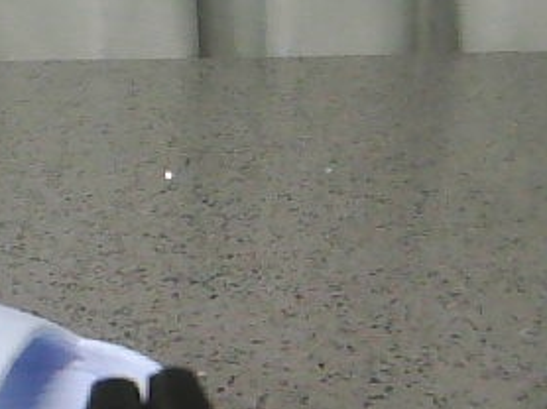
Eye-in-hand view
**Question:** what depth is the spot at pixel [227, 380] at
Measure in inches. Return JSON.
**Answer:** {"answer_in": 11.4}

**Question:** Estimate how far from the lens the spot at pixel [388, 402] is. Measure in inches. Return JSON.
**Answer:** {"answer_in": 11.1}

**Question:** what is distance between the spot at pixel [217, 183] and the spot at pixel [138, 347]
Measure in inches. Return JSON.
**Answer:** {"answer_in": 5.4}

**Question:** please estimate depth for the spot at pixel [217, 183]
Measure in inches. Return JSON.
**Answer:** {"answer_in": 16.9}

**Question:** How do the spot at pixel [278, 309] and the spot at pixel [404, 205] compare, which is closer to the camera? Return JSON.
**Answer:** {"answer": "spot at pixel [278, 309]"}

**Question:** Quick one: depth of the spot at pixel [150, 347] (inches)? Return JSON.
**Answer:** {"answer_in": 12.0}

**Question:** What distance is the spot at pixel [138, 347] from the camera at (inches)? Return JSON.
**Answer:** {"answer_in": 12.0}

